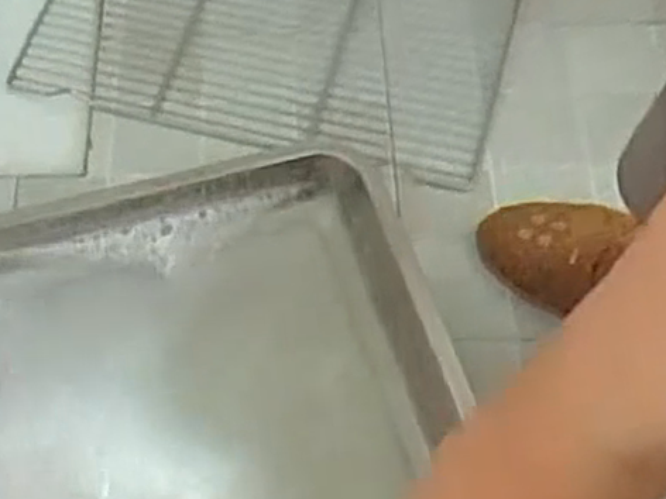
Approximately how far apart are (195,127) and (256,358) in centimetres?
22.1

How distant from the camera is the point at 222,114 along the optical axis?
0.801 m

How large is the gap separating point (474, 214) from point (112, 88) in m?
0.312

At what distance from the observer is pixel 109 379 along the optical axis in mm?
651

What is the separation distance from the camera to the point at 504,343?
0.688 metres

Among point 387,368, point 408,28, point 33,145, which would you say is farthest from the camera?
point 408,28

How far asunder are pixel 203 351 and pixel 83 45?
1.029 feet

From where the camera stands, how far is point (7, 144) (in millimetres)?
778

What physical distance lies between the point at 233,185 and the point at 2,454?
0.841 feet

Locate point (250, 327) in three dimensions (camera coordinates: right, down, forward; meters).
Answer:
(-0.059, 0.056, 0.685)

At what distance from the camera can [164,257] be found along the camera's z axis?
70.6 centimetres

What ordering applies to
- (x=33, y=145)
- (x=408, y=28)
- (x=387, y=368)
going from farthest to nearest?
1. (x=408, y=28)
2. (x=33, y=145)
3. (x=387, y=368)

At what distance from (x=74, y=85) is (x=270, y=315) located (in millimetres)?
275

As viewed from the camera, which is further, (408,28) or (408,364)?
(408,28)

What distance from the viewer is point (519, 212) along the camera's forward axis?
74.0 cm

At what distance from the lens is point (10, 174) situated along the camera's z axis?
762 millimetres

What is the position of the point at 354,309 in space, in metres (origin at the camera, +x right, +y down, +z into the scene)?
(0.014, 0.043, 0.695)

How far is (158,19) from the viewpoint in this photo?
2.869 feet

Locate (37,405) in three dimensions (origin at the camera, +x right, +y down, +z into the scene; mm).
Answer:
(-201, 106, 634)

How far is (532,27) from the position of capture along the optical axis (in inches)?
33.24

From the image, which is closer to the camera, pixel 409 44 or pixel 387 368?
pixel 387 368

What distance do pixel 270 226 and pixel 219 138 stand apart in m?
0.107
